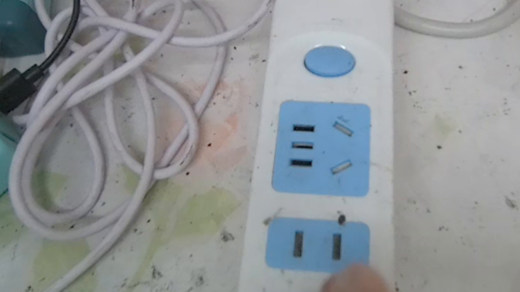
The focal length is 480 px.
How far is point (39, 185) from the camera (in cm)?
20.5
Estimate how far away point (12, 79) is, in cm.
20.3
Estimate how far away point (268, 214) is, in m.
0.163
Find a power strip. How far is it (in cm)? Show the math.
Location: (318, 220)
Opposite edges: (253, 170), (392, 187)
Apparent span = √((392 − 253)² + (187 − 170)²) = 140 px
Real span ≈ 4.9 cm
Distance = focal length × real span ÷ apparent span = 480 × 4.9 ÷ 140 = 16.8 cm
